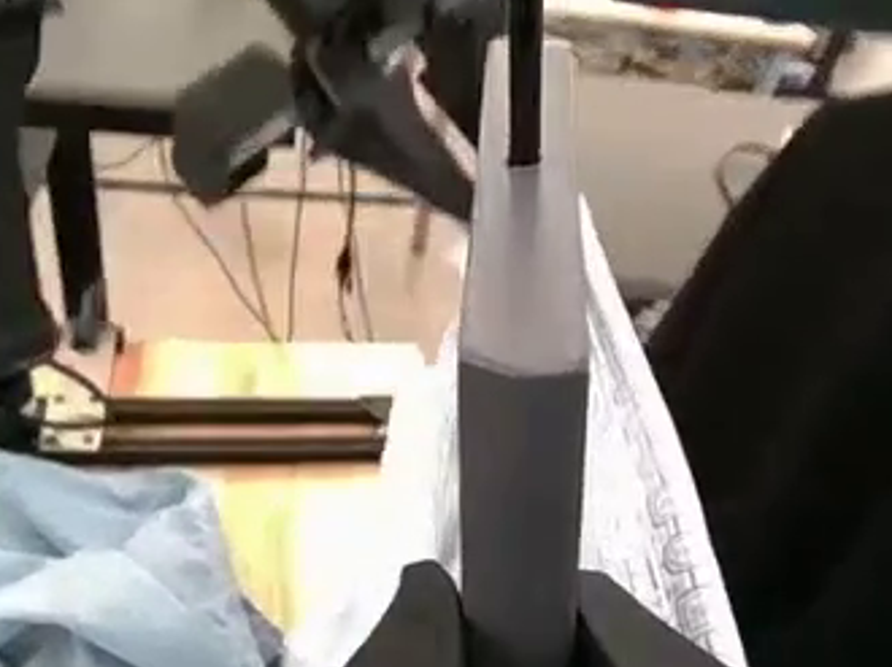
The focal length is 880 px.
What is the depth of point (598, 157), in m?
1.009
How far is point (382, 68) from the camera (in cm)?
33.2
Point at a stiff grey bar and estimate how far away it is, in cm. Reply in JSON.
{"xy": [523, 311], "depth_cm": 8.3}
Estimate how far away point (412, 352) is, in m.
0.979
